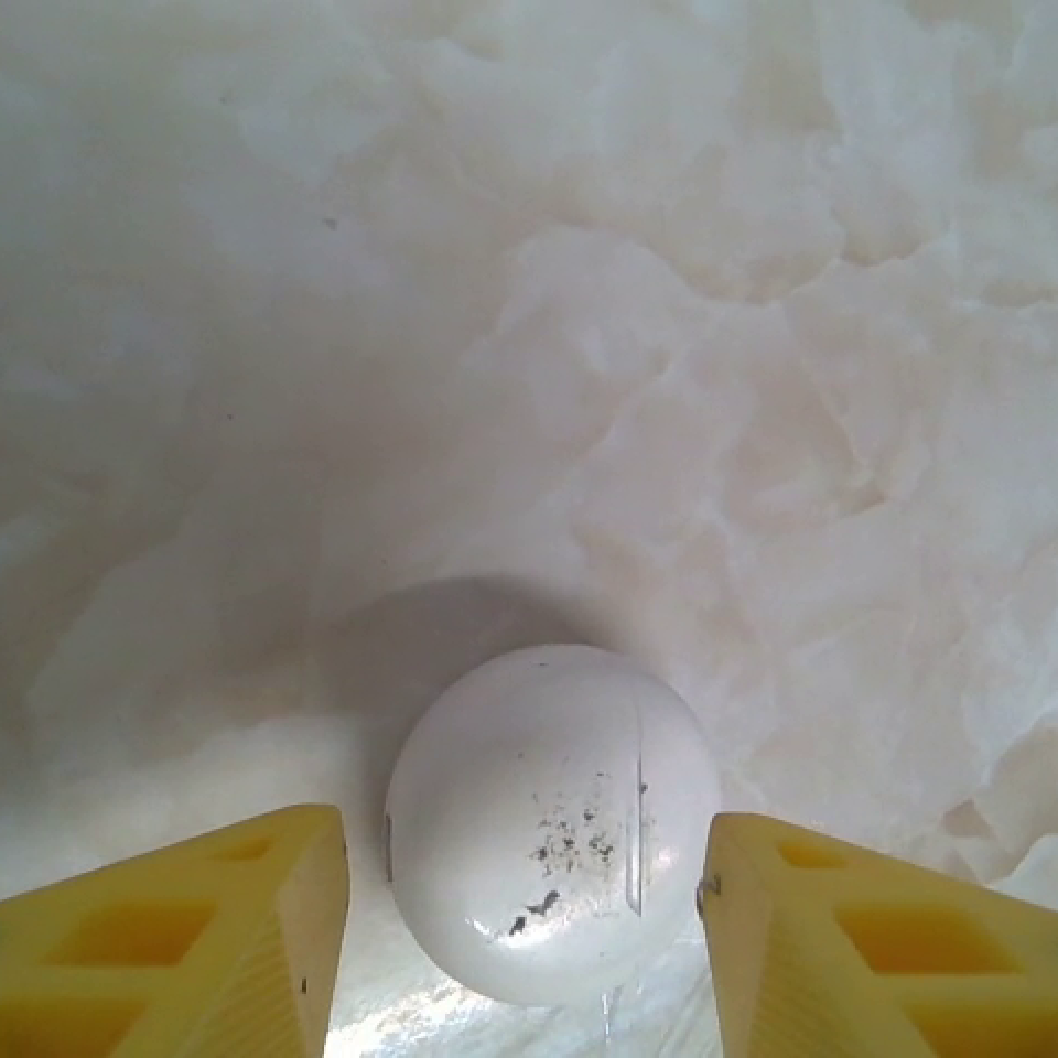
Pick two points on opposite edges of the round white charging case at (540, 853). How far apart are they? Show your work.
True span ≈ 4.8 cm
Endpoints: (507, 1001), (588, 646)
Apparent span = √((588 - 507)² + (1001 - 646)²) = 364 px
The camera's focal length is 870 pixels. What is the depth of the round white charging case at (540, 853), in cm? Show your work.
Depth = focal length × true span / apparent span = 870 × 4.8 / 364 = 11.5 cm
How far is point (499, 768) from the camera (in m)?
0.111
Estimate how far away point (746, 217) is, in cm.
14.7
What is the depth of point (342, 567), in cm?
12.1
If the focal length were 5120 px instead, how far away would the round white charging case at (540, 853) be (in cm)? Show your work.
Depth = focal length × true span / apparent span = 5120 × 4.8 / 364 = 67.5 cm
